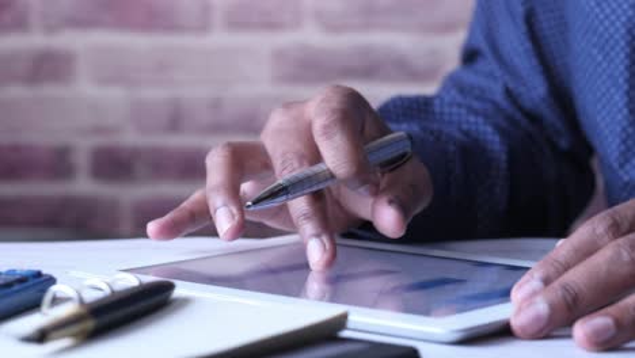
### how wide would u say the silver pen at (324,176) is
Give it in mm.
13 mm.

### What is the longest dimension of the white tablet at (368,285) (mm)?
210 mm.

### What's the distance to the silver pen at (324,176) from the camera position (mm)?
1013 mm.

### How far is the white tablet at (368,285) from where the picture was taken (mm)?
916 mm.

